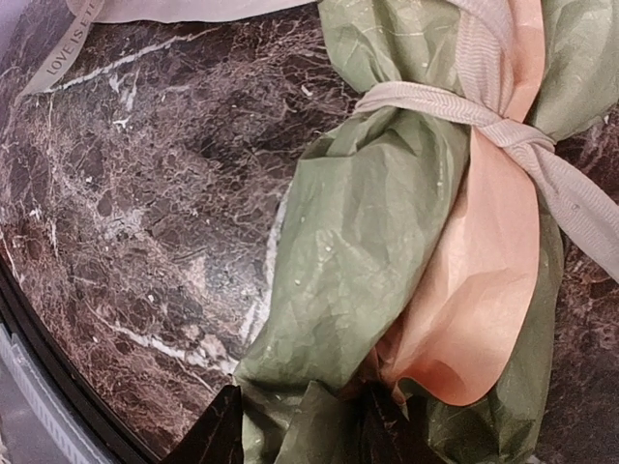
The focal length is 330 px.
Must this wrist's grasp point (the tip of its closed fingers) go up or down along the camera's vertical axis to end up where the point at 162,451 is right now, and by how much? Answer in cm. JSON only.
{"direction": "down", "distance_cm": 7.9}

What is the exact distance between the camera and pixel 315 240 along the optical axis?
0.238 ft

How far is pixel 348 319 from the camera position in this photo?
2.82 inches

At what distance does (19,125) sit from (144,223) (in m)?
0.27

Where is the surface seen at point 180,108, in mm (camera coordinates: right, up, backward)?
(-61, 63, -153)

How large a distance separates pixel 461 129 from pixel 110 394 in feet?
0.77

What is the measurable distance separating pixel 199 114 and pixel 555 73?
0.14 m

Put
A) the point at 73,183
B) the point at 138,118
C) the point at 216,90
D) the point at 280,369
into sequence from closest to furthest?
the point at 280,369
the point at 216,90
the point at 138,118
the point at 73,183

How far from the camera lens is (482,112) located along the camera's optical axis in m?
0.06

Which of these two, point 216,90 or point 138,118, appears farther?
point 138,118

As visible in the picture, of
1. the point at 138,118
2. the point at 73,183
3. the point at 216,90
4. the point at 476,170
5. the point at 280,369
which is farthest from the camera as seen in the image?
the point at 73,183

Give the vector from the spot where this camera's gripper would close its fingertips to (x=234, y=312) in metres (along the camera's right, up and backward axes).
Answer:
(-0.029, 0.018, -0.043)

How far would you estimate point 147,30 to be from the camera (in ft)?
0.56

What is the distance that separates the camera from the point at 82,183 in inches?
7.41

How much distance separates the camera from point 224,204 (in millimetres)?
140

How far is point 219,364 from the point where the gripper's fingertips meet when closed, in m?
0.06

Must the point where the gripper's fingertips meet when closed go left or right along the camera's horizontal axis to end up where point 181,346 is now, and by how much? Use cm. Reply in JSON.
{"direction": "left", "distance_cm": 5.9}

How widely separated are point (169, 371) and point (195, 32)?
0.18 metres

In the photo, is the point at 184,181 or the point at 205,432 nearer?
the point at 205,432

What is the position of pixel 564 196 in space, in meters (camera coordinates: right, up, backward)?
(0.064, 0.009, -0.062)

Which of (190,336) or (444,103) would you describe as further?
(190,336)

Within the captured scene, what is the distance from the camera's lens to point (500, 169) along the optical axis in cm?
6.1

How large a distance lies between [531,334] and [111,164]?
21.5 centimetres

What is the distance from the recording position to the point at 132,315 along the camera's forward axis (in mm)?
164

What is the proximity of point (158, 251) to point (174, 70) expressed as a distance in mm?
98

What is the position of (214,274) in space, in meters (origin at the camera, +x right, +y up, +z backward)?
(-0.038, -0.018, -0.141)

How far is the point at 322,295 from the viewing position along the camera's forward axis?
73 millimetres
